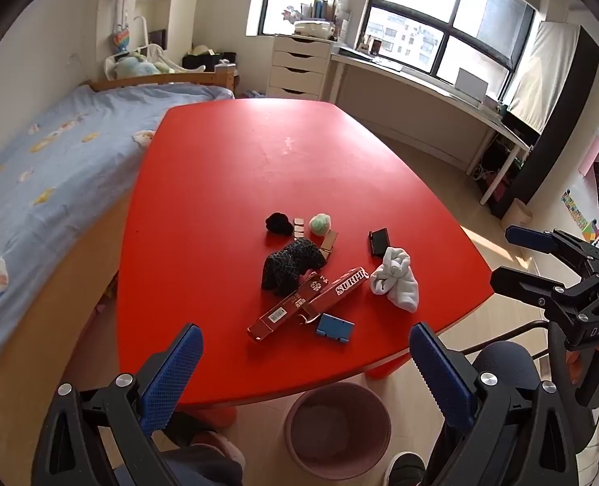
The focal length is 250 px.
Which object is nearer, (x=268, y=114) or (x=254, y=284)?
(x=254, y=284)

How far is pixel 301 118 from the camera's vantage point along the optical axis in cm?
58.2

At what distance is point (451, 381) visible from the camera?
0.065m

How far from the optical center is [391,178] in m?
0.444

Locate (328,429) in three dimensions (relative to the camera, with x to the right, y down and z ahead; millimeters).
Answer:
(71, 468, 500)

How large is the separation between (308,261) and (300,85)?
4.728 ft

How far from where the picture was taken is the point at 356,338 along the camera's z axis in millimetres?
226

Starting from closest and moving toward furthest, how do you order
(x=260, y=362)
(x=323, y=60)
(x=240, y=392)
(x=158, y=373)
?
(x=158, y=373)
(x=240, y=392)
(x=260, y=362)
(x=323, y=60)

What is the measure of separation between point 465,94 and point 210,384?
2.258 metres

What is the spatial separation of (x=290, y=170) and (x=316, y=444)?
0.621 m

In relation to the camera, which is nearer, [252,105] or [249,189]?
[249,189]

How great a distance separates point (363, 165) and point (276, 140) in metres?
0.179

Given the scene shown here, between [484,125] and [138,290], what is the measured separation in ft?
7.741

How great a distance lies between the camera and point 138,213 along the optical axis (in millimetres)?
291

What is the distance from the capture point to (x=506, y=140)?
138.9 cm

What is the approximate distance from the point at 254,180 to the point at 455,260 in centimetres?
33.0

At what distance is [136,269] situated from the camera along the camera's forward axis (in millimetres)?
236

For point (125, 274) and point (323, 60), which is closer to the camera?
point (125, 274)

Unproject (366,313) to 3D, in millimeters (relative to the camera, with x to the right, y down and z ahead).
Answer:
(69, 73, 246)

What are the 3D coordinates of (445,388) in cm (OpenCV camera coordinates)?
(5.3, 5.2, 6.8)

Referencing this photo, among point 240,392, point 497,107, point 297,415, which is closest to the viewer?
point 240,392

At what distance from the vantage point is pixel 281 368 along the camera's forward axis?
0.646ft

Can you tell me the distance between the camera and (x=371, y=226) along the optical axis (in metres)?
0.339
